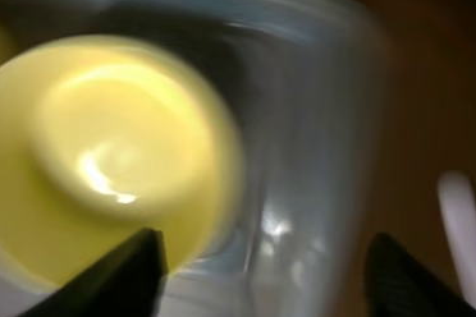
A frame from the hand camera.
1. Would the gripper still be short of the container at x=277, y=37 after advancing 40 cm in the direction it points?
Nope.
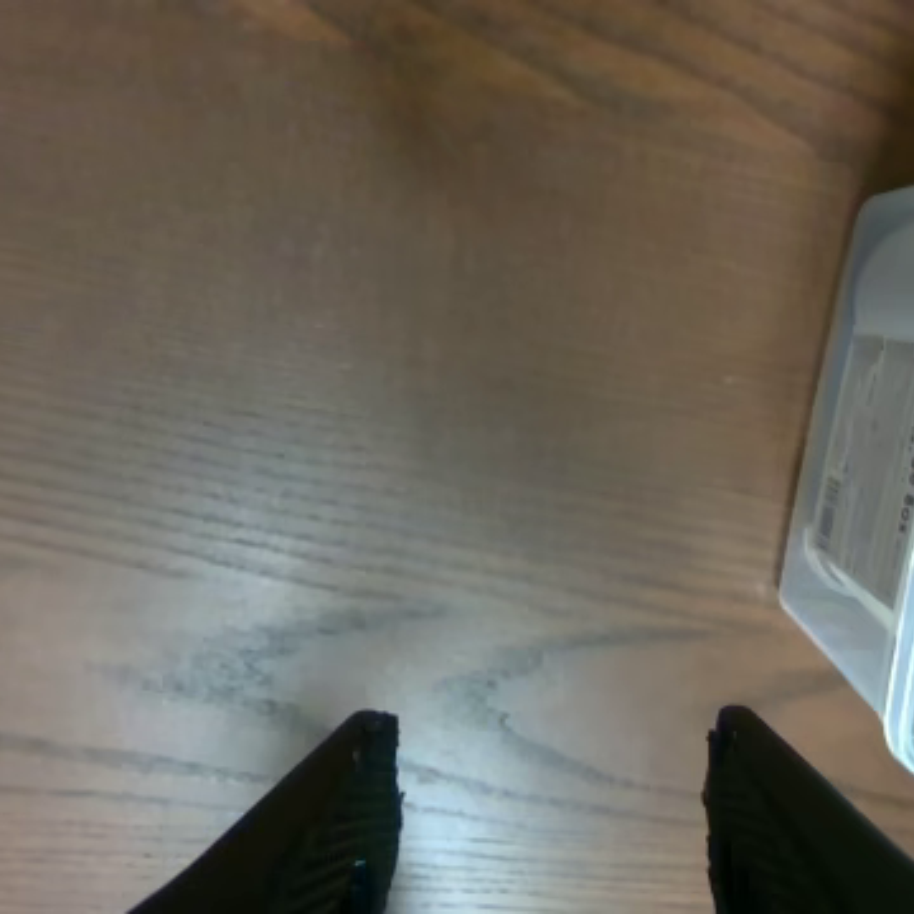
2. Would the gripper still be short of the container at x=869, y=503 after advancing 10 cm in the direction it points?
Yep.
